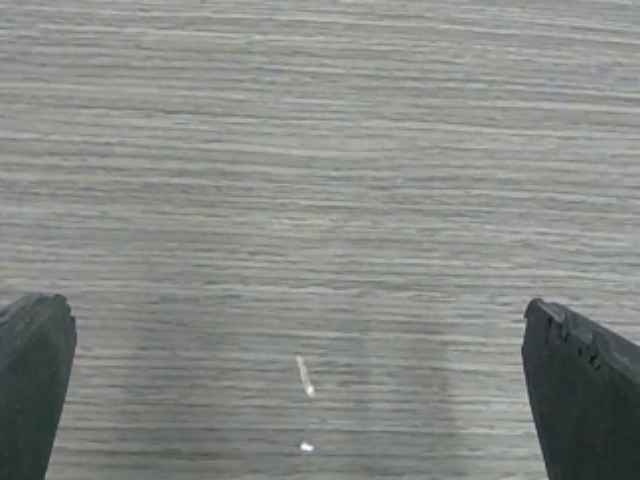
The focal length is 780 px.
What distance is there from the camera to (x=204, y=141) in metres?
0.222

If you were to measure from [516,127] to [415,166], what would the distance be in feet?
0.116

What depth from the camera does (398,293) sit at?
21.0 centimetres

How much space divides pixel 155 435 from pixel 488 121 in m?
0.131

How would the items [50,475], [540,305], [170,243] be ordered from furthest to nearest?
1. [170,243]
2. [50,475]
3. [540,305]

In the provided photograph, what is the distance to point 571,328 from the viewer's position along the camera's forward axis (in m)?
0.126

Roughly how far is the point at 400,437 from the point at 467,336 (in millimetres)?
33

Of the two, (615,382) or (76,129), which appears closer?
(615,382)

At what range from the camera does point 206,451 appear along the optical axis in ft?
0.620

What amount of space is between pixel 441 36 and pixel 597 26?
54 millimetres

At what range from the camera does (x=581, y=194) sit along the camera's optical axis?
22.7cm

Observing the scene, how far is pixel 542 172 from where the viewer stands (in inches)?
9.01

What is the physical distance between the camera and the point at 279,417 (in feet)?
0.636

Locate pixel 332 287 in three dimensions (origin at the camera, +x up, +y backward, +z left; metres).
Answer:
(-0.013, -0.209, -0.003)

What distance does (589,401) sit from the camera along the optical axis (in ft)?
0.382

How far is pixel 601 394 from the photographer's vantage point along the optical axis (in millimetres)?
112

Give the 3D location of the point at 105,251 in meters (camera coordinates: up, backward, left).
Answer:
(-0.003, -0.206, 0.057)

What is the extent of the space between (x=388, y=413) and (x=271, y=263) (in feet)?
0.163

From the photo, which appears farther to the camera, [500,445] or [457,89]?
[457,89]

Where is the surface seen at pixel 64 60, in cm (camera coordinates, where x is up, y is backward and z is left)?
(5.3, -22.7, 7.6)

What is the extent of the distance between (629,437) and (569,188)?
0.135 m

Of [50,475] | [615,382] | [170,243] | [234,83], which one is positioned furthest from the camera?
[234,83]

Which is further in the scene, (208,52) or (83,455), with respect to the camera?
(208,52)
